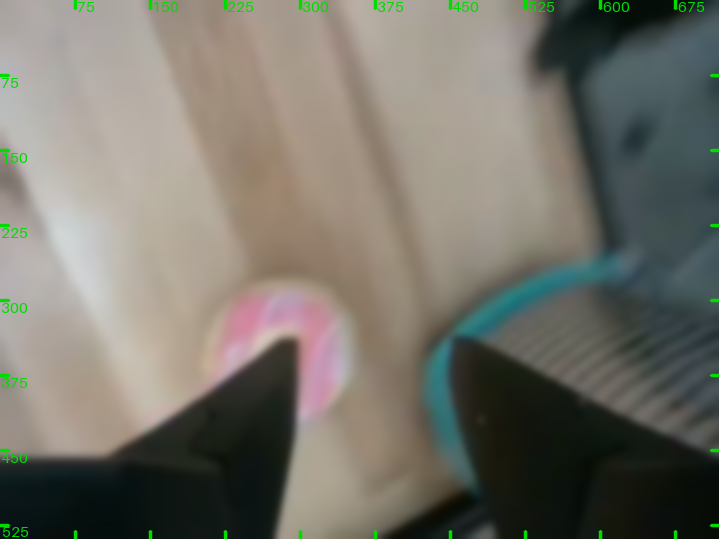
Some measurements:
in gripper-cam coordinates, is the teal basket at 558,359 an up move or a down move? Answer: down
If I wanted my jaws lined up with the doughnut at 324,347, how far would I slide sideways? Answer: left by 1.7 cm
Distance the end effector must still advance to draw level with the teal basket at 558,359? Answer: 14.9 cm
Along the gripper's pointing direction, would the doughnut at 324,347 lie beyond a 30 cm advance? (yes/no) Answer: no
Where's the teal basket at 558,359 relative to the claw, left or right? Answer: right
